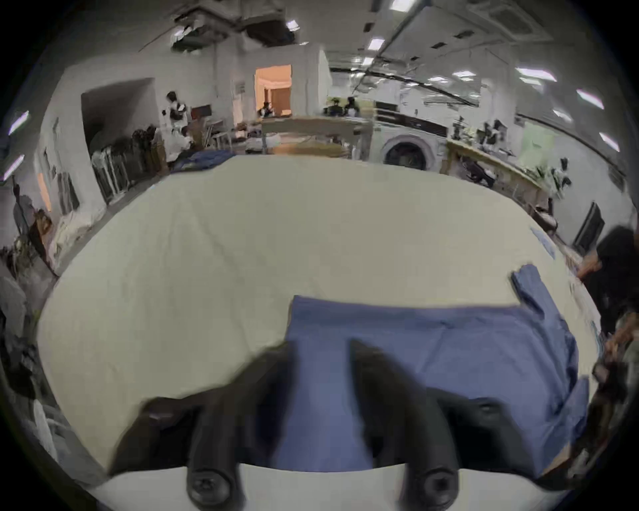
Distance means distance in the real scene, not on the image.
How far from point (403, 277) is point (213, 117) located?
608.6 centimetres

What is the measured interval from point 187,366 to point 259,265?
174mm

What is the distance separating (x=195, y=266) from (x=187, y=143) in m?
3.55

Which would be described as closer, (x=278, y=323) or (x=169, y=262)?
(x=278, y=323)

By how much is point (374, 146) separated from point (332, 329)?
1.34 m

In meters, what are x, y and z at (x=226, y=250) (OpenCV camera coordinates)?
(-0.159, -0.010, 0.297)

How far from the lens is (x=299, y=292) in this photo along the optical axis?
0.25 metres

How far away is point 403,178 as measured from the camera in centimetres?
64.6

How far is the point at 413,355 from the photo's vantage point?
0.14 meters

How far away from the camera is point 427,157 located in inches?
45.33

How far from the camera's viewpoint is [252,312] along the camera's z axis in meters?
0.22

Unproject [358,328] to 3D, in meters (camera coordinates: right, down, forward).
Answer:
(0.039, 0.073, 0.180)

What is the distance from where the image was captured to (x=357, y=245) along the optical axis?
0.33 meters

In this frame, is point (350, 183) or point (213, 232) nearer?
point (213, 232)

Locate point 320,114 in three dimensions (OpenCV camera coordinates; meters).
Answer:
(0.016, -1.947, 2.133)

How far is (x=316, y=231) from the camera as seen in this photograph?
347 millimetres

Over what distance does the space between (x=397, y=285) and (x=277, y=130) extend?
147.6cm

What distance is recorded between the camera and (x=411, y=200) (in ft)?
1.61

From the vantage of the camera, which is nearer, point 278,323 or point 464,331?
point 464,331

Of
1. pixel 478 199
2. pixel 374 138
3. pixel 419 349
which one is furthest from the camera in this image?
pixel 374 138

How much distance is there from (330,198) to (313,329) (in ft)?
1.13

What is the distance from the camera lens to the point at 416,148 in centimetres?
112.7

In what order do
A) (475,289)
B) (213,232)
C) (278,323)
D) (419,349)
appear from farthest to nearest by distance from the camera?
(213,232), (475,289), (278,323), (419,349)
